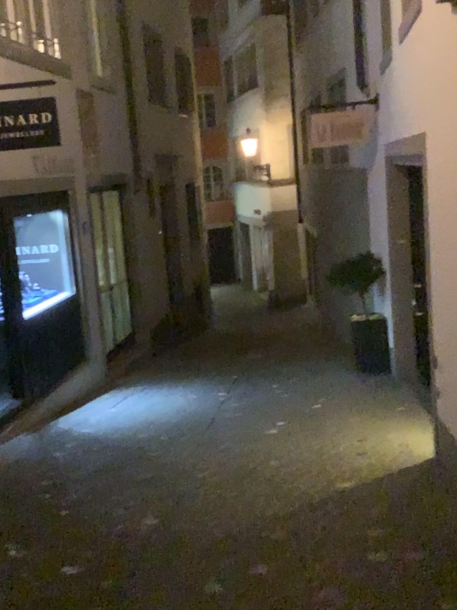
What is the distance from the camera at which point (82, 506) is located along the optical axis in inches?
188

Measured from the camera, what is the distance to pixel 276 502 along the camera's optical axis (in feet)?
15.7

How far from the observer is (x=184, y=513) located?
184 inches

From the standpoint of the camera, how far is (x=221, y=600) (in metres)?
3.50

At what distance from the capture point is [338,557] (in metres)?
3.89

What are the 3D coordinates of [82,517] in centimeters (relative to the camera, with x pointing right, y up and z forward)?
(-87, -126, 460)

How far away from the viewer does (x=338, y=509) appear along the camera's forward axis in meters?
4.57

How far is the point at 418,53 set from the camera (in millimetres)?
4370

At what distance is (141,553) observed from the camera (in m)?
4.08

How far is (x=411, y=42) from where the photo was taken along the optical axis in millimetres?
4467
